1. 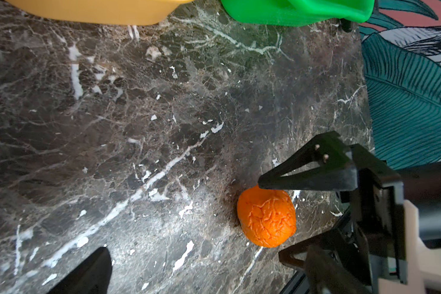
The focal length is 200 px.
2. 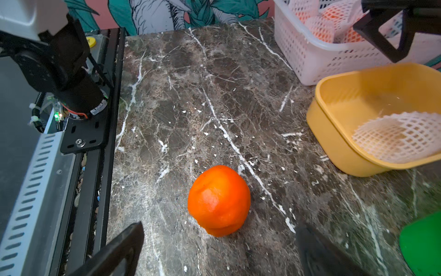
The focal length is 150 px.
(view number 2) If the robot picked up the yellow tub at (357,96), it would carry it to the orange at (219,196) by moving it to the left in the frame.
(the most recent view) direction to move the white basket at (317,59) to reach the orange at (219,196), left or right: left
